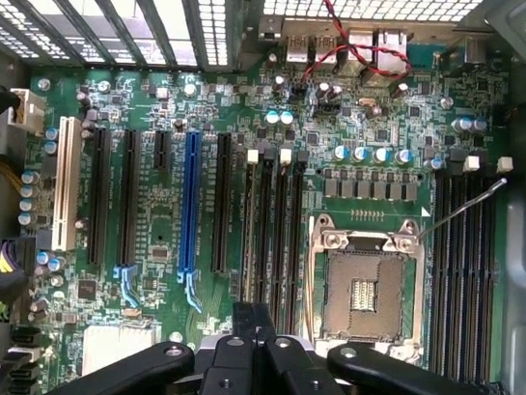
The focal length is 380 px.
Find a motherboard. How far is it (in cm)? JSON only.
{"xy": [185, 195], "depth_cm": 24.7}
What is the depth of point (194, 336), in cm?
25.1
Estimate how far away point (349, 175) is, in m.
0.250
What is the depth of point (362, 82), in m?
0.249
